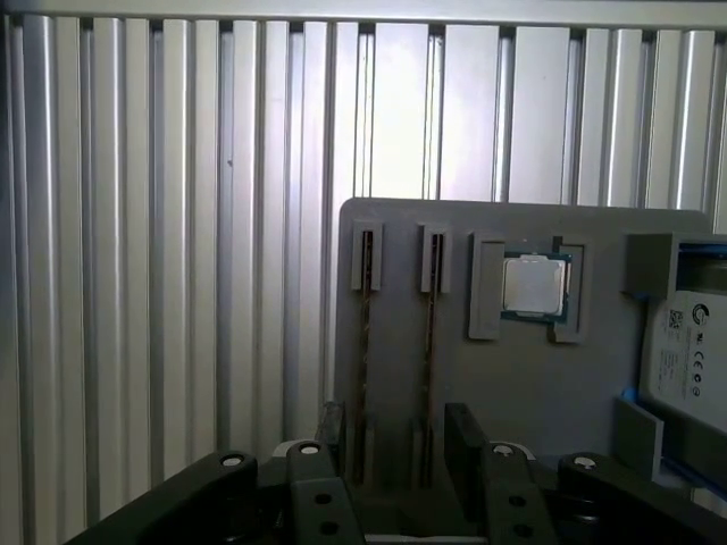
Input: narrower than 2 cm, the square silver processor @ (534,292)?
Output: no
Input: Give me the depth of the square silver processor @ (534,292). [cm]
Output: Roughly 24.2 cm.
